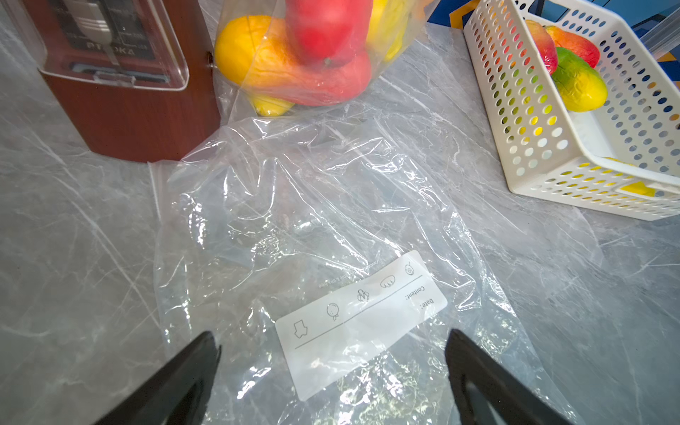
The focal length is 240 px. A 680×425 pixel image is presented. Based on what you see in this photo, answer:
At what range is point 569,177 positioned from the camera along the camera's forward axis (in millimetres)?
247

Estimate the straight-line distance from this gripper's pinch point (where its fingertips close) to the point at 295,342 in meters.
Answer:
0.09

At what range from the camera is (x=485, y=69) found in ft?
1.16

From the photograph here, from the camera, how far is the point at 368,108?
28.8cm

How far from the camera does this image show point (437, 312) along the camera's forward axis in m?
0.21

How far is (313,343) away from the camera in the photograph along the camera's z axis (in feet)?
0.58

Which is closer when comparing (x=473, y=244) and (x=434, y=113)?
(x=473, y=244)

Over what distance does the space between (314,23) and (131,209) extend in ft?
0.60

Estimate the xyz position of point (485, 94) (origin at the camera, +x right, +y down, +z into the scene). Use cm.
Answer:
(22.1, -15.5, 34.5)

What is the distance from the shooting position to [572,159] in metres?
0.22

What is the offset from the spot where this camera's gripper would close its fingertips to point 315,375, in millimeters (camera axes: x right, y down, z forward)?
(-12, 60, 73)

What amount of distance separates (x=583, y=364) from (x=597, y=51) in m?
0.47

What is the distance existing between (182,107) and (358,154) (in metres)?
0.16

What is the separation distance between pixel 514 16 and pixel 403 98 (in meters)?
0.17

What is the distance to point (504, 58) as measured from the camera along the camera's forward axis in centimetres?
31.9

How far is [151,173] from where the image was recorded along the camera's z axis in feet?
0.64

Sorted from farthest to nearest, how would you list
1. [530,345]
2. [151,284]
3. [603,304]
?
[603,304] > [530,345] > [151,284]

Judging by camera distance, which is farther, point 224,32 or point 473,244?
point 473,244

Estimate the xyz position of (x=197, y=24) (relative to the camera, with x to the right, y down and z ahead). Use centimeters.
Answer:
(-10.0, -12.6, 17.5)

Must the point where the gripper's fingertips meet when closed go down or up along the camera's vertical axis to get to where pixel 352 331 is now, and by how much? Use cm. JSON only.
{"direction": "down", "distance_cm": 3.9}

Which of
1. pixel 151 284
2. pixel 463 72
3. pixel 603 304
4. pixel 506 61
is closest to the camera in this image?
pixel 151 284

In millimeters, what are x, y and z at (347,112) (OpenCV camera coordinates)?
(17, -105, 277)

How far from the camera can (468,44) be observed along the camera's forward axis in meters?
0.40

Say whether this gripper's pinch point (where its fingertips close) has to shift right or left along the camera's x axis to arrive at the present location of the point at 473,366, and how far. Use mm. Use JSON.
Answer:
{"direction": "right", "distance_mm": 45}

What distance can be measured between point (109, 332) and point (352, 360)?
0.532 feet

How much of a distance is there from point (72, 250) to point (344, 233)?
0.645ft

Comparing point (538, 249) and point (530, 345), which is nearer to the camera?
point (530, 345)
